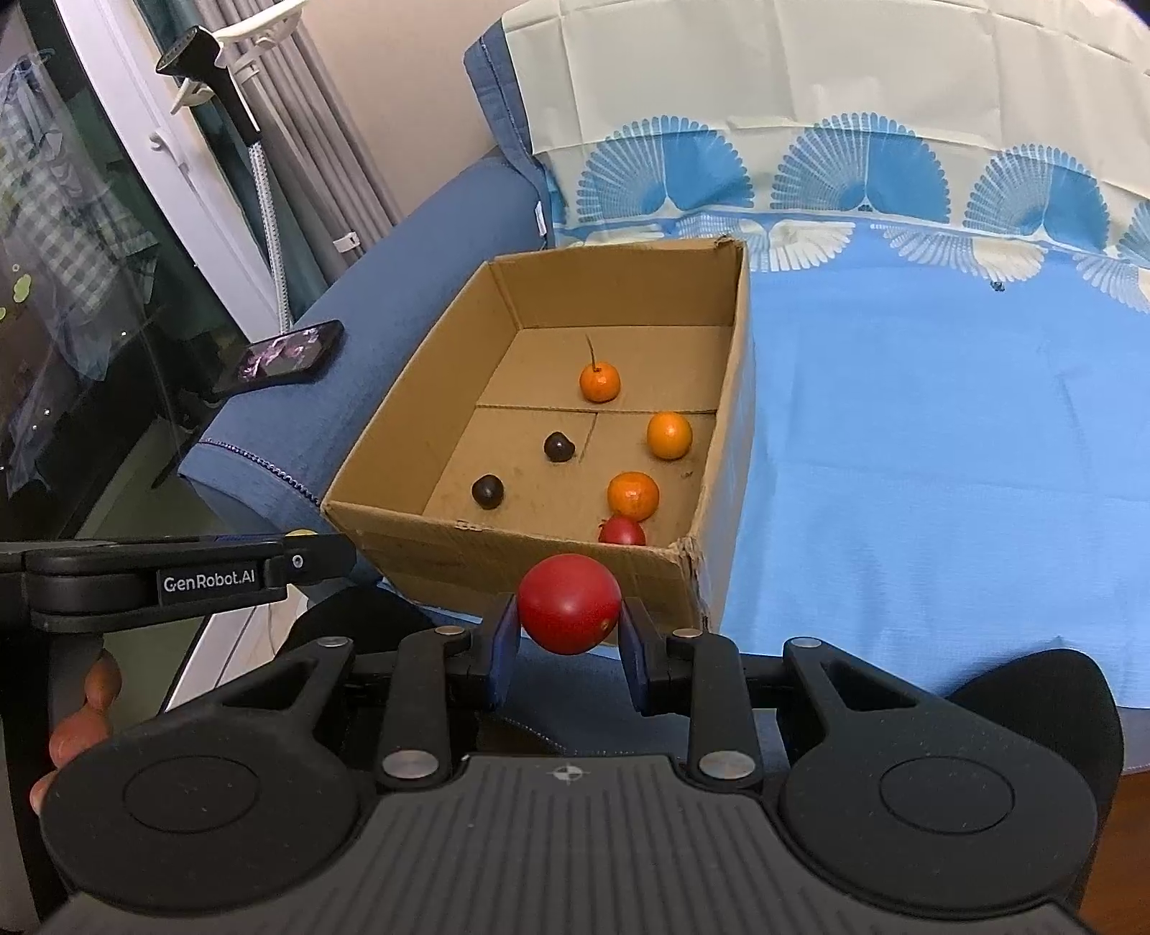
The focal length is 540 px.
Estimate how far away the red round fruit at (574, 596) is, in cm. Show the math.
True span ≈ 2.5 cm
Endpoints: (532, 639), (604, 567)
Apparent span = √((604 − 532)² + (639 − 567)²) = 102 px
Distance = focal length × true span ÷ apparent span = 540 × 2.5 ÷ 102 = 13.2 cm
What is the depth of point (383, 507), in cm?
44.1
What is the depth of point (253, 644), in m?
1.06
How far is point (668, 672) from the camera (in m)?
0.09
